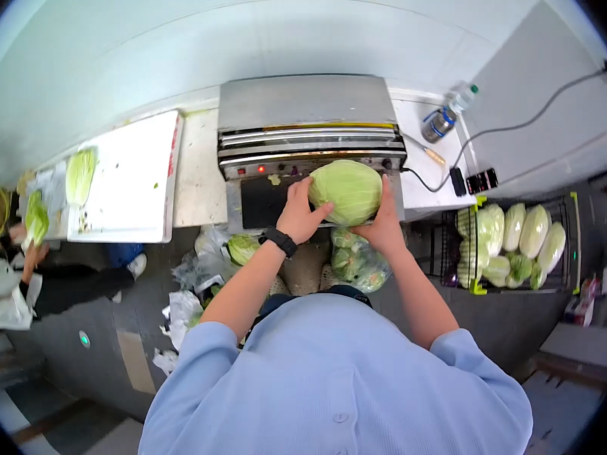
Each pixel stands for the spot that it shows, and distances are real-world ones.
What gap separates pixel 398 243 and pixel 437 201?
42.5cm

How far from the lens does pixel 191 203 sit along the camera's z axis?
2.282ft

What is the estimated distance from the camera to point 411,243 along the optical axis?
59.33 inches

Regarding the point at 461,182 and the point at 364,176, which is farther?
the point at 461,182

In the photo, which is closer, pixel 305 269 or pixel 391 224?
pixel 391 224

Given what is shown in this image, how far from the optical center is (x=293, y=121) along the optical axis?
0.557 m

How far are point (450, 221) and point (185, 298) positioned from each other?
1.373m

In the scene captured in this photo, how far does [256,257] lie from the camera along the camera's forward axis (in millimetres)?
378

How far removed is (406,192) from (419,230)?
31.15 inches

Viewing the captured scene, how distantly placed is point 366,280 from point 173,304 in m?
1.086

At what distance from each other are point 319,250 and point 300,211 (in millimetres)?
1060

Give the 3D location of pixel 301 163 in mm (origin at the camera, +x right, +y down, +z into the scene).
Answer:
(-5, -165, 586)

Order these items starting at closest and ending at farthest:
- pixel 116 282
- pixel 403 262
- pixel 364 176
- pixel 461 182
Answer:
pixel 403 262 < pixel 364 176 < pixel 461 182 < pixel 116 282

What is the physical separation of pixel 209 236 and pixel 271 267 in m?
1.052

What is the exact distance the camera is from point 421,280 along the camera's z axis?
15.25 inches

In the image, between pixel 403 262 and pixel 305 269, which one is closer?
pixel 403 262

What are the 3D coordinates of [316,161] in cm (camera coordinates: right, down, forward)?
(3.5, -17.1, 58.8)

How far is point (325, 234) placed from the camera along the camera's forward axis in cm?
146.2

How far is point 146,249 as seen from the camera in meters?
1.376

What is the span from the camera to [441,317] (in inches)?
13.80

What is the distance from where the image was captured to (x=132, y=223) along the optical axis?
63.1 cm

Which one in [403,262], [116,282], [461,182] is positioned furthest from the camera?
[116,282]

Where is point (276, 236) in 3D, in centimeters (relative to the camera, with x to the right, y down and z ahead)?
(-4.6, 1.6, 39.7)
